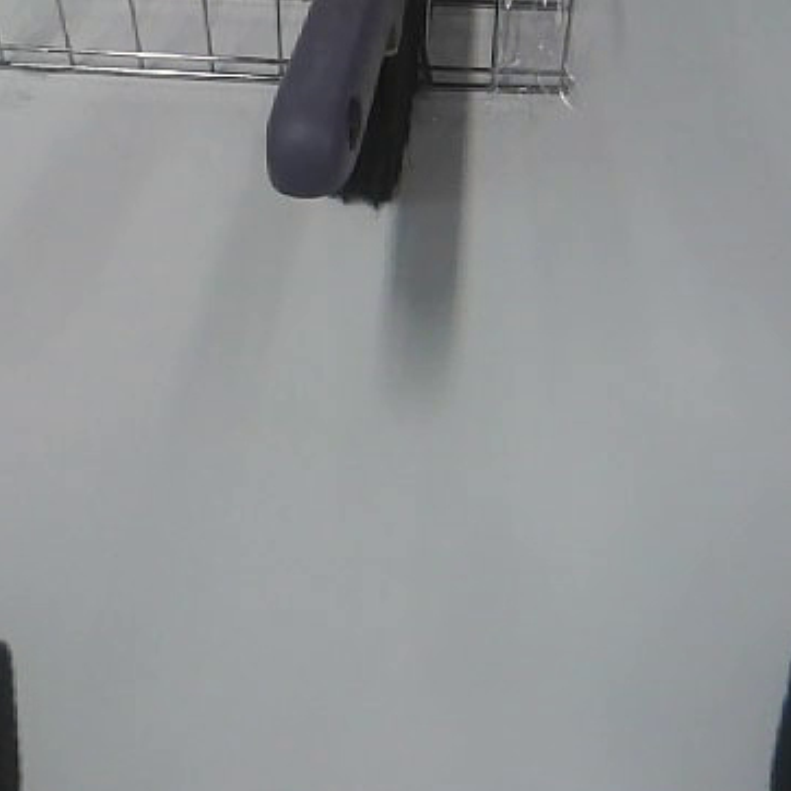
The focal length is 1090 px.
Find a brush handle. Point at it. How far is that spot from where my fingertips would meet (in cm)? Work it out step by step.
Where the fingertips would meet: at (400, 715), depth ≈ 12.0 cm
Brush handle: at (322, 103), depth ≈ 34.0 cm
Forward = object depth − fingertip depth = 34.0 − 12.0 = 22.0 cm
Right of the fingertips ≈ -2.4 cm
Down from the fingertips ≈ -13.3 cm
Distance = √(forward² + right² + down²) = √(22.0² + (-2.4)² + (-13.3)²) = 25.8 cm
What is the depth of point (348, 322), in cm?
46.2
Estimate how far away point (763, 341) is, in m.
0.460
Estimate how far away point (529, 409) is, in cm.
43.4
